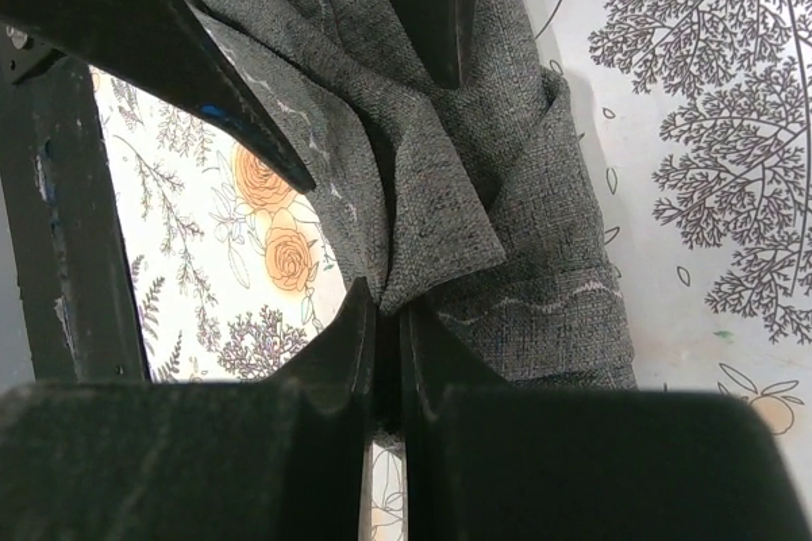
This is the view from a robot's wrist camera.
Question: What's the sideways correction so the jaws line up with the cloth seen at (x=454, y=196) (centimetres)?
Answer: Close to 1.5cm to the right.

